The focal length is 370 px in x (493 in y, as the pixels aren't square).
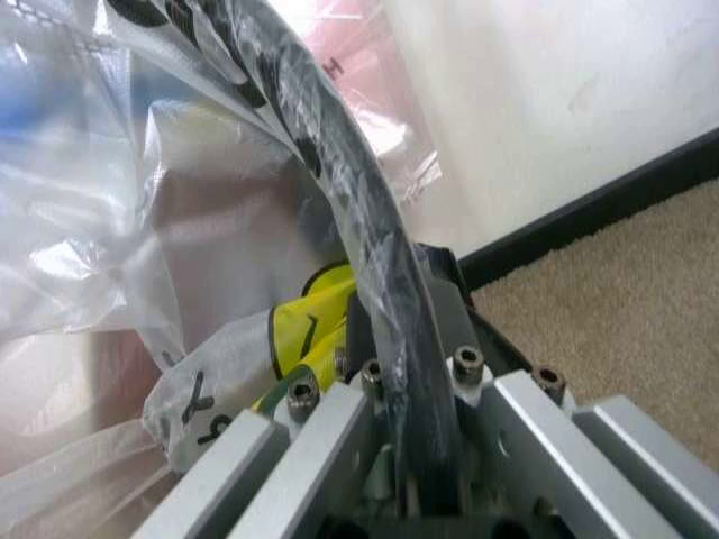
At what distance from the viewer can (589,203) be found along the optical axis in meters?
0.457

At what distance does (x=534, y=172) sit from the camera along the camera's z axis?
0.437m

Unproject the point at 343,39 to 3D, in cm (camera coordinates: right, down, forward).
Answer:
(-1.2, -14.7, 31.0)

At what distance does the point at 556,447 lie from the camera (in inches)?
2.63

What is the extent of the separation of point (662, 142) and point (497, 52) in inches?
8.92

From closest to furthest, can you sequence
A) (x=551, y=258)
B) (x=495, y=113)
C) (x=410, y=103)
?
(x=410, y=103), (x=495, y=113), (x=551, y=258)

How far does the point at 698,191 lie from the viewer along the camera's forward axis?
17.25 inches

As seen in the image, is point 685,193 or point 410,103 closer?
point 410,103

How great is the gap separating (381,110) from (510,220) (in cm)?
23.2

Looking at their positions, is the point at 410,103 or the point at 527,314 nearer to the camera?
the point at 410,103

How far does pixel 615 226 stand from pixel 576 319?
0.113 metres

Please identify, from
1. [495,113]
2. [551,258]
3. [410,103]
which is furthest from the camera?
[551,258]

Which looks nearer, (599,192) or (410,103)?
(410,103)

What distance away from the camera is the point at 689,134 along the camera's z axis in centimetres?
41.9

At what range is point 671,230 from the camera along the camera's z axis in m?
0.433

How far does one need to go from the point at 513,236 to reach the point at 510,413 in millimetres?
448

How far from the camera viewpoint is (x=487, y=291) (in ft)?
1.699

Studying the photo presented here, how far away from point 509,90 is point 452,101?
6.0 cm

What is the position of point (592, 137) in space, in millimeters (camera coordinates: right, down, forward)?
(270, -115, 417)

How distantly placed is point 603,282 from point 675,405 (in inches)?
4.97

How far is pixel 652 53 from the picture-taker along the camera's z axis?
370 millimetres

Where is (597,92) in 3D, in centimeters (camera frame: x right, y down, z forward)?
(25.7, -14.4, 39.0)

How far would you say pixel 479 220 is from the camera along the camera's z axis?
475 millimetres
